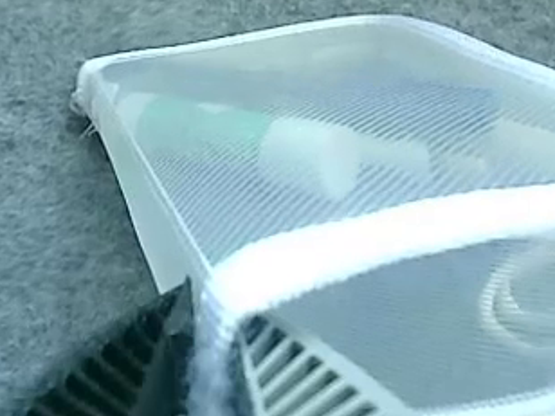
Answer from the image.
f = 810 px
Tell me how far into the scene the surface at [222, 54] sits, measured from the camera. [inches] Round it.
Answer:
12 in
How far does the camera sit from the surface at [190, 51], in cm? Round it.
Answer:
30 cm
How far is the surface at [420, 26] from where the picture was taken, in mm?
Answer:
307 mm
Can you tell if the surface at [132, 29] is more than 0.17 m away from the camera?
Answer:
Yes
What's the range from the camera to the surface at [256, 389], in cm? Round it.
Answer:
11 cm
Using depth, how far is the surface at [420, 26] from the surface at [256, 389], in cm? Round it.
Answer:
23 cm
